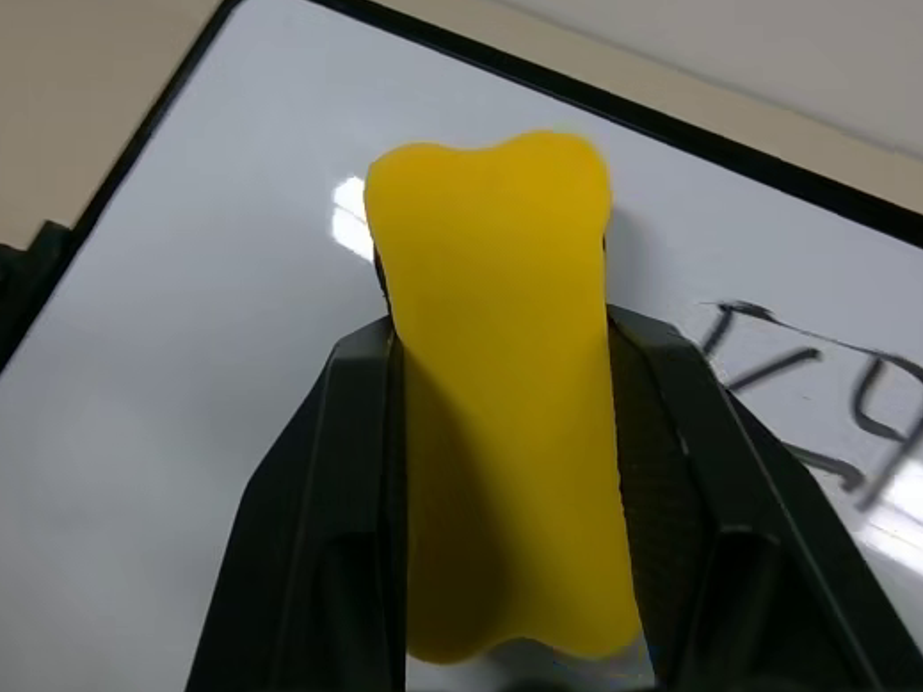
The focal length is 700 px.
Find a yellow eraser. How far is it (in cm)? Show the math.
Location: (495, 242)
Opposite edges: (482, 149), (531, 639)
Size in the image = √((531 − 482)² + (639 − 149)²) = 492 px
Real size ≈ 6.5 cm
Distance = focal length × real size / size in the image = 700 × 6.5 / 492 = 9.2 cm
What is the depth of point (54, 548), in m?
0.130
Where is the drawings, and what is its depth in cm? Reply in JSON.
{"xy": [861, 399], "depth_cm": 10.4}
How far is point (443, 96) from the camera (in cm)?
13.3
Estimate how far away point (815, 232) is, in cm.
11.1
